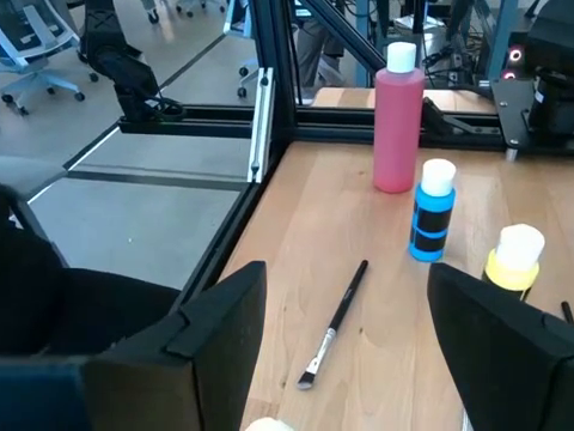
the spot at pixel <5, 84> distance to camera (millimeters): 3197
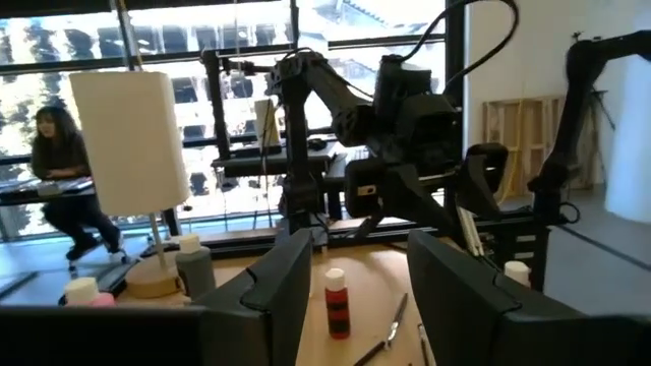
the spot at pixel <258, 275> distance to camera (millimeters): 72
